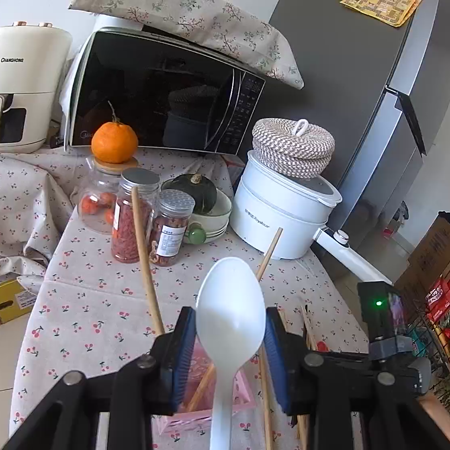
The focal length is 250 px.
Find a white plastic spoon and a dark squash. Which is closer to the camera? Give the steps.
White plastic spoon: pixel (240, 336), depth ≈ 11.9 cm
Dark squash: pixel (197, 185), depth ≈ 46.1 cm
Depths: 11.9 < 46.1
Closer: white plastic spoon
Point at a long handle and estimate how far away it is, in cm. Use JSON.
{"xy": [139, 231], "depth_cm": 15.0}
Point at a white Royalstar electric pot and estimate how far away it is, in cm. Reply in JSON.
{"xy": [269, 200], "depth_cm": 47.2}
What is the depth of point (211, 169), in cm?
71.0
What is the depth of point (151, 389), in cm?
6.9
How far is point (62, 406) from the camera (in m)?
0.050
